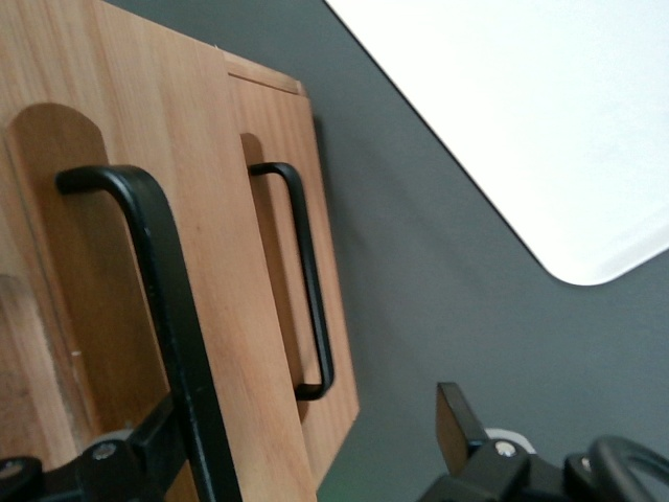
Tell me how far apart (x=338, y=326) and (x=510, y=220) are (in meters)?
0.18

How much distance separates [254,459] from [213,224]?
4.61 inches

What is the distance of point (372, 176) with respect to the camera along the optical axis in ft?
1.22

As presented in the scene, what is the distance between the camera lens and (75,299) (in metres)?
0.13

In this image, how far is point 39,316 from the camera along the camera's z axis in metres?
0.12

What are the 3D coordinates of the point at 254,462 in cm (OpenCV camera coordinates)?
(-4.2, 10.4, 19.7)

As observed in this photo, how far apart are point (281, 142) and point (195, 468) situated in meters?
0.24

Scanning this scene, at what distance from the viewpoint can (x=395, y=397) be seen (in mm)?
413

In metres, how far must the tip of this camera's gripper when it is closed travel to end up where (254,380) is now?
0.06

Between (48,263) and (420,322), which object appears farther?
(420,322)

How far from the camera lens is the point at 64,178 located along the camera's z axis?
0.406ft

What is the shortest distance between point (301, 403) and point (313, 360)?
0.03 metres

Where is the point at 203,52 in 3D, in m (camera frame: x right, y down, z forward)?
(-0.068, -0.099, 0.200)

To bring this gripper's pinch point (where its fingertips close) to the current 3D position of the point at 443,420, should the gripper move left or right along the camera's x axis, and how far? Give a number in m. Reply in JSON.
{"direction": "right", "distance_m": 0.042}

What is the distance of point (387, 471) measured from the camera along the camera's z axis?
0.44m

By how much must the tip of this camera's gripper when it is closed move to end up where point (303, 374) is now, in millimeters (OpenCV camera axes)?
(-17, 38, 143)

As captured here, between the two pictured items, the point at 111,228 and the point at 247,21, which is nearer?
the point at 111,228

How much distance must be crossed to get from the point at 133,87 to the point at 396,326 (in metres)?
0.31

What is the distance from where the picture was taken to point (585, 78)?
0.962 feet

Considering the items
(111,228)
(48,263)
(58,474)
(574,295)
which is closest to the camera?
(58,474)

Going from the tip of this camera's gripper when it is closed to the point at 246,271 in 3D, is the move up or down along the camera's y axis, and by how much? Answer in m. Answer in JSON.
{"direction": "up", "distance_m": 0.043}

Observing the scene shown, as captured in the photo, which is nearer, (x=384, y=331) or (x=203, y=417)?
(x=203, y=417)

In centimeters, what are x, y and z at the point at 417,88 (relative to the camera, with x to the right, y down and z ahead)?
(6.6, -13.7, 33.7)

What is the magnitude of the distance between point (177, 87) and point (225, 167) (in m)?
0.04

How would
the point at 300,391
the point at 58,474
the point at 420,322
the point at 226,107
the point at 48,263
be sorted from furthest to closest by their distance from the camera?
the point at 420,322
the point at 300,391
the point at 226,107
the point at 48,263
the point at 58,474

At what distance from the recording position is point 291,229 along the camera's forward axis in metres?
0.30

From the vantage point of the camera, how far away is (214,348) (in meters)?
0.18
